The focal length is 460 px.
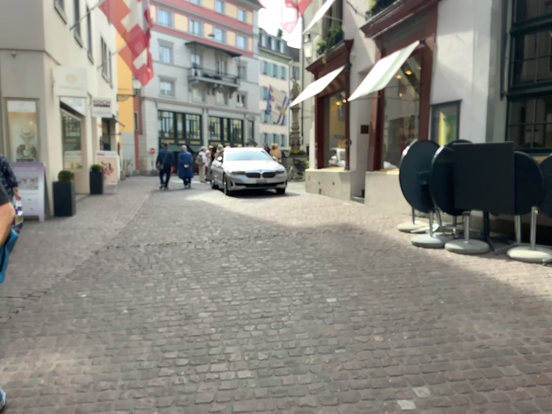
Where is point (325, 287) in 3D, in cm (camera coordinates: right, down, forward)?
(49, 72, 410)

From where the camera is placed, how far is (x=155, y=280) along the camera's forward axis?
15.1 ft

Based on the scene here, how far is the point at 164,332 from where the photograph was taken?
10.7 ft

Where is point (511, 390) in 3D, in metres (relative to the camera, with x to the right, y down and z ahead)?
(1.21, 0.92, 2.30)

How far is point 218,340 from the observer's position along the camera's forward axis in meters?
3.07

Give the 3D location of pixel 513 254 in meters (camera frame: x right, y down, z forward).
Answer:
(2.56, 0.50, 4.84)

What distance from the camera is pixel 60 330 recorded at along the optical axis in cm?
339

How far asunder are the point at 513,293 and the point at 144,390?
289 centimetres

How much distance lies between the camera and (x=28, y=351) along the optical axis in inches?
120

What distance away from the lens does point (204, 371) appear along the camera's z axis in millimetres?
2676

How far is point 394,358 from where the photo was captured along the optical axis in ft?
8.84

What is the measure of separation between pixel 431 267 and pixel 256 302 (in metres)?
1.87

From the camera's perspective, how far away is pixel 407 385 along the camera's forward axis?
7.84ft

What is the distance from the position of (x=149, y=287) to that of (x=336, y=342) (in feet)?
7.06

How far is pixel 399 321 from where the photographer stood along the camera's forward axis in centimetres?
322

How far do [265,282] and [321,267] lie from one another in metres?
0.72
